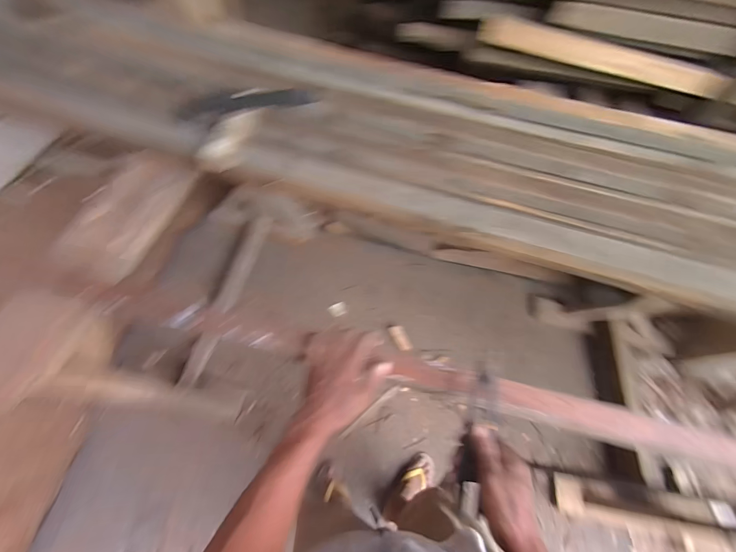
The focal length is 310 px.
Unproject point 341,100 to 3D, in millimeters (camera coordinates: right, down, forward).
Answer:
(-54, -364, 652)

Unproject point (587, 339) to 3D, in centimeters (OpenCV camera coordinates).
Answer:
(90.7, 26.2, 129.5)

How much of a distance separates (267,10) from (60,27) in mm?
923

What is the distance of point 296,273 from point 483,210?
1.111 m

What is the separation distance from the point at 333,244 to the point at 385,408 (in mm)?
832

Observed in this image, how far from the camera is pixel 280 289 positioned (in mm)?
1519

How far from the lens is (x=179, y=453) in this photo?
1.109m

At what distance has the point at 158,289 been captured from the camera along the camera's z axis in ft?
4.407

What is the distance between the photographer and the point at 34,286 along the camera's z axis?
1.989 feet

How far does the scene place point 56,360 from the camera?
604 mm

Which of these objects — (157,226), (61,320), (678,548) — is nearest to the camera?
(61,320)

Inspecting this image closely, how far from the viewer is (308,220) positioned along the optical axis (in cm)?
158.7

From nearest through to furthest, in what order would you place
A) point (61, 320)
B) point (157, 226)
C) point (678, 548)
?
point (61, 320) < point (157, 226) < point (678, 548)

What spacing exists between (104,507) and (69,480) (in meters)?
0.160

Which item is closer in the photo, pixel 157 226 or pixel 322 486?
pixel 157 226

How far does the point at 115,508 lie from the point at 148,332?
599 mm

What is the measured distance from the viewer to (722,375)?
4.041 ft

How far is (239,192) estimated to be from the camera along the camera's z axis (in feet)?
4.712

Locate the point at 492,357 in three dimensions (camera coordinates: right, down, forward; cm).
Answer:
(18.6, 12.2, 46.8)

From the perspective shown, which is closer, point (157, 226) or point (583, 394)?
point (157, 226)

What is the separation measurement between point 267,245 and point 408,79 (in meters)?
0.953

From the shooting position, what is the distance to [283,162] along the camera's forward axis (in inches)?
26.29

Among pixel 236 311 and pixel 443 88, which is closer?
pixel 443 88
